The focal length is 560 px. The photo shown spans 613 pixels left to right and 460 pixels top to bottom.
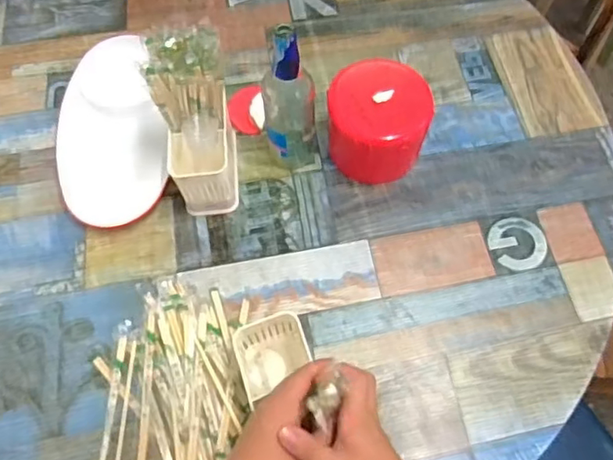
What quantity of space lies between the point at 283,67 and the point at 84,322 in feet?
1.412

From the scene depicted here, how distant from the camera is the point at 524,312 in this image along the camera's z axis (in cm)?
78.8

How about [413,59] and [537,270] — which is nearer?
[537,270]

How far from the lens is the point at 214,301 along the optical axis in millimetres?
792

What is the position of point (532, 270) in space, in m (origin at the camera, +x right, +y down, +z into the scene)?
(0.334, 0.056, 0.812)

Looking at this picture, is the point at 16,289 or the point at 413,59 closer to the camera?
the point at 16,289

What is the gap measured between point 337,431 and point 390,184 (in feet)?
1.340

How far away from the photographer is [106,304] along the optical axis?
2.629ft

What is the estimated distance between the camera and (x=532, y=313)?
78.8 cm

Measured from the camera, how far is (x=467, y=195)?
2.770 ft

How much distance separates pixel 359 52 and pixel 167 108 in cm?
41.2

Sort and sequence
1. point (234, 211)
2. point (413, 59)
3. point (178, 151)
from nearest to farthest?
1. point (178, 151)
2. point (234, 211)
3. point (413, 59)

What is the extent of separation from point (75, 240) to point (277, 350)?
333mm

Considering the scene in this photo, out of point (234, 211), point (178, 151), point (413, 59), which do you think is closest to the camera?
point (178, 151)

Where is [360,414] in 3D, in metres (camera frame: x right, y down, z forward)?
(0.054, 0.169, 0.554)

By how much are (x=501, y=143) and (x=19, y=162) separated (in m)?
0.755

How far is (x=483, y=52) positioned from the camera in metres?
0.951

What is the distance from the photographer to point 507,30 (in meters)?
0.974

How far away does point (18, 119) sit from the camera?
2.972 feet

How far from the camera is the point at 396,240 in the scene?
0.821m

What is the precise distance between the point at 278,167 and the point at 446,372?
0.381 metres

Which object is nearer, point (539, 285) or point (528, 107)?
point (539, 285)

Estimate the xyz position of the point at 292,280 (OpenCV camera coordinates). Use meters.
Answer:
(-0.016, 0.066, 0.805)
